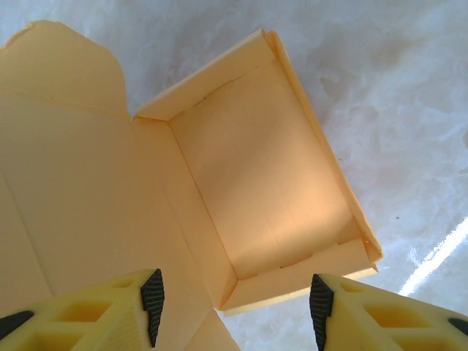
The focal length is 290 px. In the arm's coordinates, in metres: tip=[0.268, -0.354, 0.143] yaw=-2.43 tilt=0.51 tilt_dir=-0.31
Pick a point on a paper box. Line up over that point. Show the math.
Paper box: pixel (220, 190)
Going straight down, the gripper lands at: (278, 220)
Error right in the picture ≈ -0.045 m
Error up in the picture ≈ 0.021 m
Picture right, in the arm's axes = (cos(yaw), sin(yaw)) = (cos(-2.43), sin(-2.43)) = (-0.757, -0.653)
Picture up, in the arm's axes = (-sin(yaw), cos(yaw)) = (0.653, -0.757)
Move = error right * picture right + error up * picture up = -0.045 * (-0.757, -0.653) + 0.021 * (0.653, -0.757) = (0.048, 0.013) m
Target = tip + move = (0.268, -0.354) + (0.048, 0.013) = (0.316, -0.341) m
Distance to move = sqrt(0.048^2 + 0.013^2) = 0.050 m
Lined up before the move (within 0.02 m)? 0.050 >= 0.02, so no
